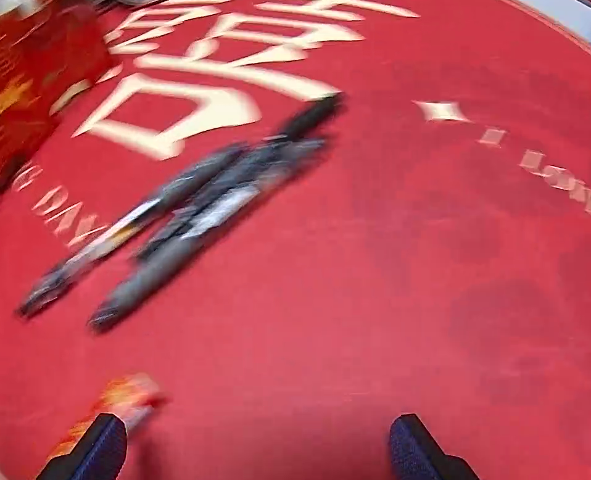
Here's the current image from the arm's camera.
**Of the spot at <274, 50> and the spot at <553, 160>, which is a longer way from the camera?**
The spot at <274, 50>.

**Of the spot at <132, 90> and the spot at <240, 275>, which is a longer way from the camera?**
The spot at <132, 90>.

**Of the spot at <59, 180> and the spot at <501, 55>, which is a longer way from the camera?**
The spot at <501, 55>.

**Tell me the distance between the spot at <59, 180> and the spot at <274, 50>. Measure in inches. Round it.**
7 inches.

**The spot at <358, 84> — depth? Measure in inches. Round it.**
9 inches.

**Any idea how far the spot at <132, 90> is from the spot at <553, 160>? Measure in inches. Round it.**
12 inches.

